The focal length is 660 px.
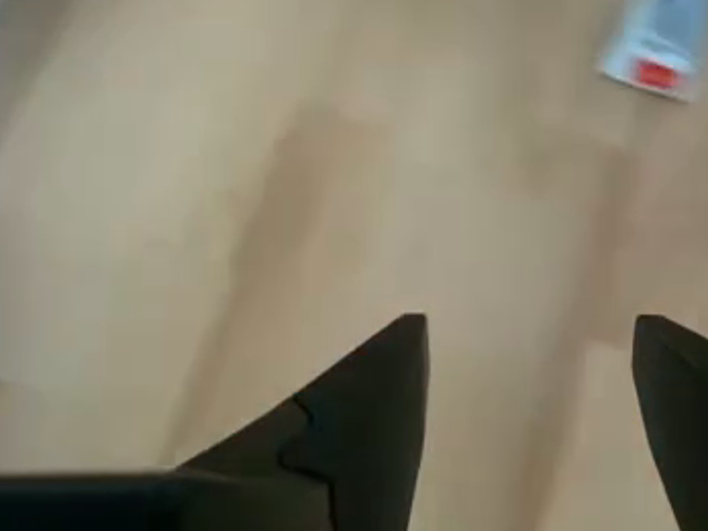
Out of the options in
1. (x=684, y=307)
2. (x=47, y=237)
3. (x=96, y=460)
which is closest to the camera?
(x=684, y=307)

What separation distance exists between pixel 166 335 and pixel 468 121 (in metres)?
0.143

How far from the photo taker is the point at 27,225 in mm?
284

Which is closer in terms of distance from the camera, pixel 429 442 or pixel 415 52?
pixel 429 442

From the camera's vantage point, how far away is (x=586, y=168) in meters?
0.253

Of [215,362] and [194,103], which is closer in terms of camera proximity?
[215,362]

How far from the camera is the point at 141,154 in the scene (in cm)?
28.3

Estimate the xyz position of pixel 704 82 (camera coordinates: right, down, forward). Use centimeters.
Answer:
(14.6, -7.6, 25.2)

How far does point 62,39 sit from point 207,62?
6.3cm

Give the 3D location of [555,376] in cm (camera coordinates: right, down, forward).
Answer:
(7.5, 4.2, 23.9)

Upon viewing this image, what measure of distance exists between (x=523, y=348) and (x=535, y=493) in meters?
0.052

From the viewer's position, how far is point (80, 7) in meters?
0.302

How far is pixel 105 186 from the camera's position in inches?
11.13

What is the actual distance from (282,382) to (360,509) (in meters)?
0.187

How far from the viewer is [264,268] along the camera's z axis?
0.265 meters

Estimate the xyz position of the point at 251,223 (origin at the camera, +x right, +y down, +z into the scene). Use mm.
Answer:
(-38, -17, 270)

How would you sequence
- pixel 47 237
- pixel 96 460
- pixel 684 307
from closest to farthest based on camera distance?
pixel 684 307, pixel 96 460, pixel 47 237

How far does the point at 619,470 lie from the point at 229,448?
0.659 ft

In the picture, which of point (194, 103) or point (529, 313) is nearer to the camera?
point (529, 313)

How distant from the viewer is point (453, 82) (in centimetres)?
26.9

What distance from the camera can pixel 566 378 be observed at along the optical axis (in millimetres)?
239

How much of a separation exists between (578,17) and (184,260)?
0.190m

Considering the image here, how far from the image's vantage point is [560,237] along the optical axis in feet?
0.817
